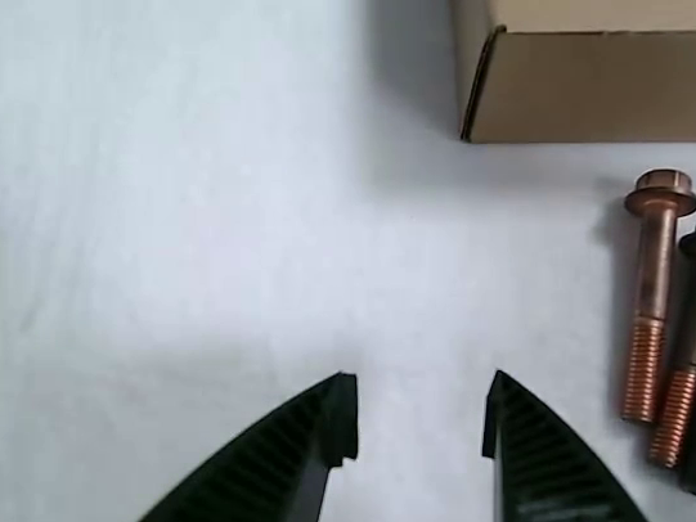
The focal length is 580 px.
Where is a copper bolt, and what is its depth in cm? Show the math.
Pixel: (663, 198)
Edge pixels: (658, 398), (662, 170)
Size in the image = sqrt((662 - 658)**2 + (398 - 170)**2) = 228 px
True size ~ 6.8 cm
Distance from the camera = focal length * true size / size in the image = 580 * 6.8 / 228 = 17.3 cm
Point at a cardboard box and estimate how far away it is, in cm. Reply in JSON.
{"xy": [552, 70], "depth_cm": 15.9}
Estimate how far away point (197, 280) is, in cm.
18.2
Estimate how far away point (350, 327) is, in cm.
17.8
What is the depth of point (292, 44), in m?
0.209
